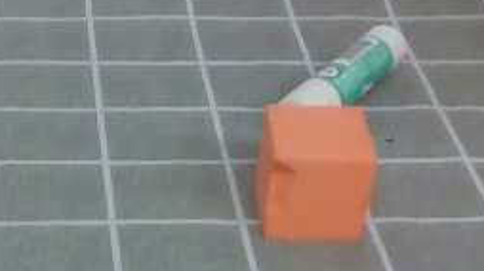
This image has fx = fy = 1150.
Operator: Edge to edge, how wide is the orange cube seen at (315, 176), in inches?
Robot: 1.7
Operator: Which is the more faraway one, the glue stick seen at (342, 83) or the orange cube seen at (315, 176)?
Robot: glue stick
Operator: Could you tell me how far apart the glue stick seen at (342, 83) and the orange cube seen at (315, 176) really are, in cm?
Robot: 9.0
